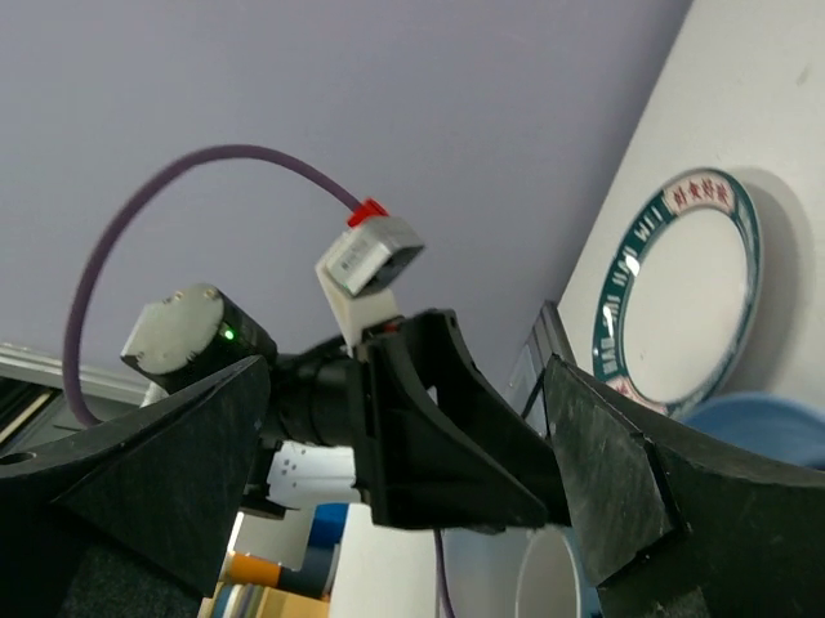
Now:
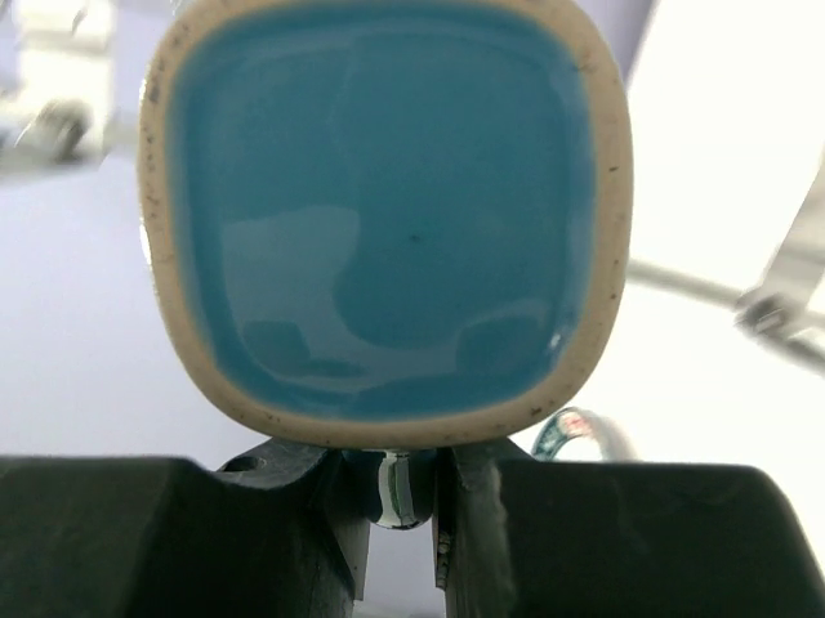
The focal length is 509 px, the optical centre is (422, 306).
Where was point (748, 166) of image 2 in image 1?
out of view
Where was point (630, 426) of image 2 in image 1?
[772, 180]
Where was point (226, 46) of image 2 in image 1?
out of view
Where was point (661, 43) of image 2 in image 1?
out of view
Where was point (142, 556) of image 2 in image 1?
on the gripper
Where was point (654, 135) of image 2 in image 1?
out of view
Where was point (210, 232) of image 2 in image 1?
out of view
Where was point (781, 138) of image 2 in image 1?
out of view
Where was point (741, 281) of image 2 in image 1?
out of view
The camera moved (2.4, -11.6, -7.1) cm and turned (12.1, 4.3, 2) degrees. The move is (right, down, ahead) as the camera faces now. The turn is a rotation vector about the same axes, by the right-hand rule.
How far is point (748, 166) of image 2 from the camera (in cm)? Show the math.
Same point in image 1: out of view, so can't triangulate
Depth by eye ~ 34.4 cm
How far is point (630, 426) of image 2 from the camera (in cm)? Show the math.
Same point in image 1: (772, 180)
Lens distortion: small
With the camera's turn undone = (772, 180) rotated by (-12.1, -4.3, -2) degrees = (707, 283)
Shift in y = 283 - 426 = -143 px
Pixels from centre = 283 - 306 = -23 px
Depth = (focal length * move down - pixels from centre * move ahead) / shift = (509 * (-11.6) - (-23) * (-7.1)) / (-143) = (-5904.4 - 163.3) / (-143) = -6067.7 / (-143) = 42.4 cm
